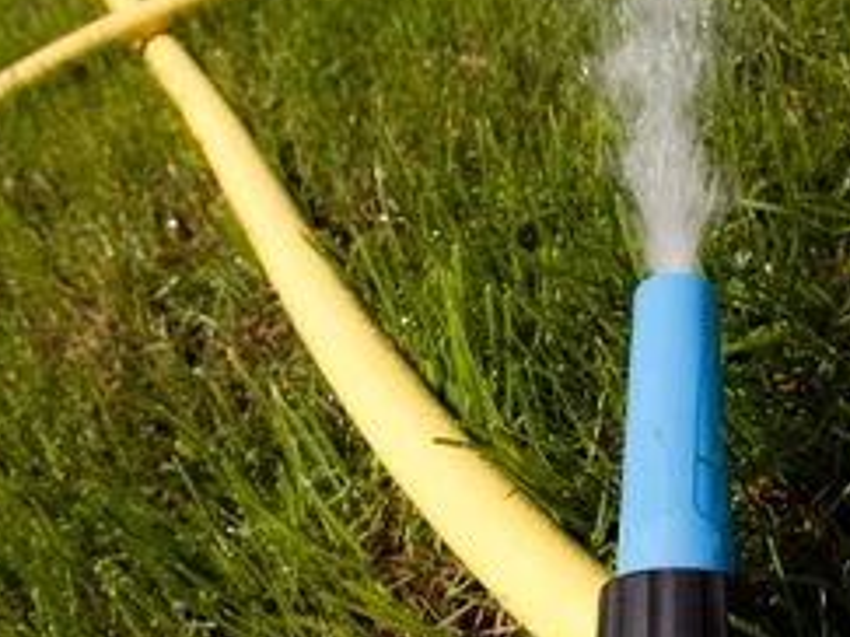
how long the blue nozzle tip in real life
(in inches) roughly 2.1 in
